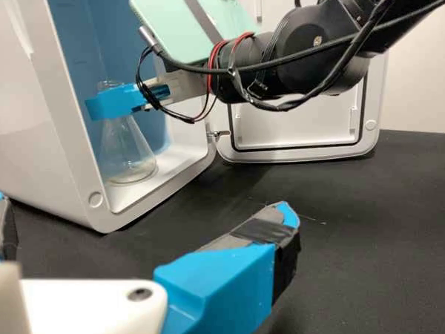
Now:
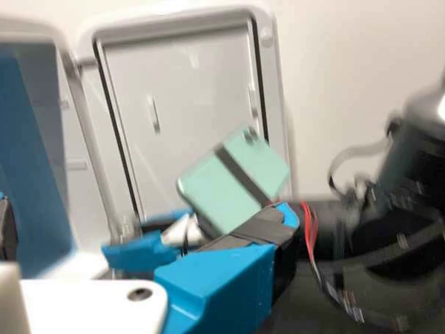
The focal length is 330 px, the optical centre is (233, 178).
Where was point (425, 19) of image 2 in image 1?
out of view
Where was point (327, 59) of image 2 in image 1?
out of view
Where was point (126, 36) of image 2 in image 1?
out of view
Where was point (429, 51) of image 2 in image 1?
out of view
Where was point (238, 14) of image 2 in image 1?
out of view
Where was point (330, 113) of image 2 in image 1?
[430, 24]
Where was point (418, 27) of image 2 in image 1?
out of view
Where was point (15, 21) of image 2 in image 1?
out of view
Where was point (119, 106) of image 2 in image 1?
out of view
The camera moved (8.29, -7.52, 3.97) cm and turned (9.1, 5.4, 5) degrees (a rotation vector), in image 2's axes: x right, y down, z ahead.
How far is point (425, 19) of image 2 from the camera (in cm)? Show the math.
Match in image 1: out of view, so can't triangulate
Depth ≈ 50.7 cm
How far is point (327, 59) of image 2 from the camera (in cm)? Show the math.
Match in image 1: out of view, so can't triangulate
Depth ≈ 55.8 cm
